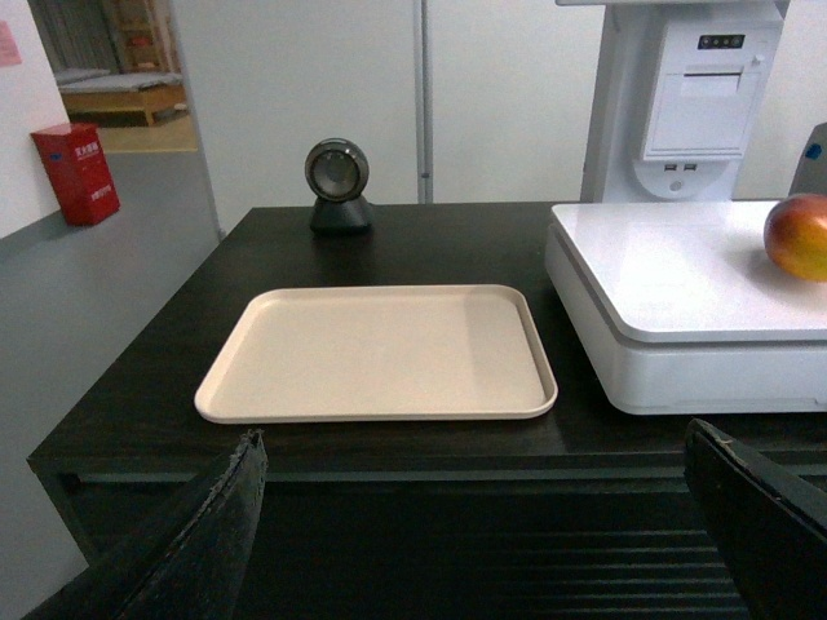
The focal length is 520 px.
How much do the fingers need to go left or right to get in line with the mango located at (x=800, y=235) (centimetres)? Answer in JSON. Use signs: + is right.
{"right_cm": 27.9}

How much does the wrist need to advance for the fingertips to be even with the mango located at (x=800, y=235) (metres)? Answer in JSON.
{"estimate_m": 0.294}

